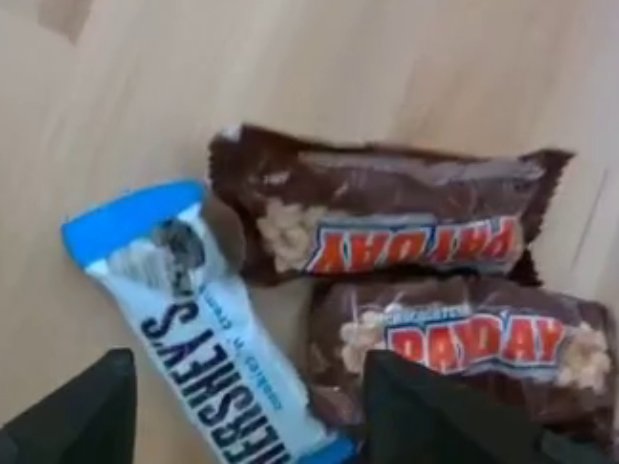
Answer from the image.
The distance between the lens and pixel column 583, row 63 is 215 millimetres.
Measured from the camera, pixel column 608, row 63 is 220 millimetres away.
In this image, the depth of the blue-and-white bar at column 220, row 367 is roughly 140 millimetres.
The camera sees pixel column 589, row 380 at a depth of 180 millimetres.
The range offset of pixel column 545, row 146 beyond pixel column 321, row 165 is 60 millimetres.
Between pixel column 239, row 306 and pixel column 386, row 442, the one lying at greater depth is pixel column 239, row 306.
